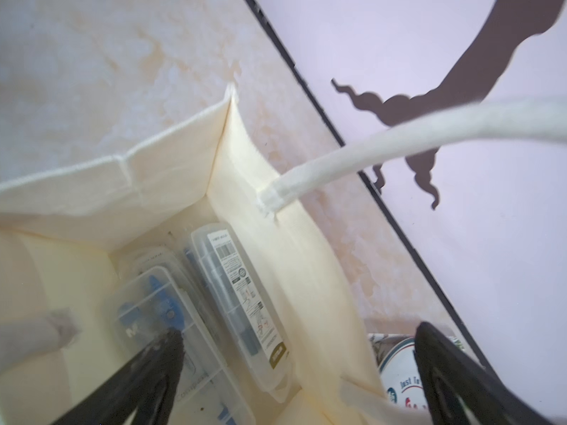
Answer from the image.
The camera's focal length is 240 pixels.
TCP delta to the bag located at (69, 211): left: 0.11 meters, up: 0.04 meters, forward: 0.03 meters
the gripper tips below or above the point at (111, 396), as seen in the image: above
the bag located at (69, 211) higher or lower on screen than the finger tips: higher
